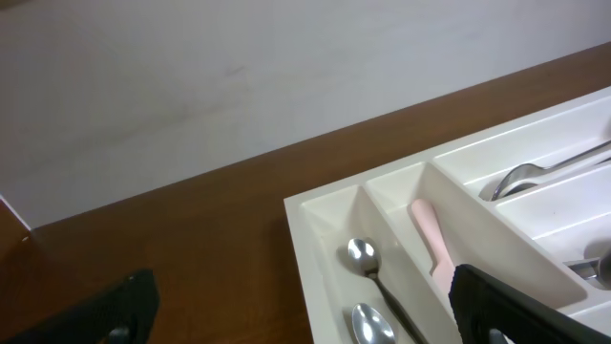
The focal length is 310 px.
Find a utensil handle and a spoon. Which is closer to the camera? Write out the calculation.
Utensil handle: at (391, 300), depth ≈ 27.2 cm
Spoon: at (372, 328), depth ≈ 23.7 cm
Comparison: 23.7 < 27.2
Closer to the camera: spoon
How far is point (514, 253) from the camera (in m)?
0.24
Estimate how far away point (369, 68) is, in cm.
58.0
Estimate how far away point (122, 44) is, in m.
0.51
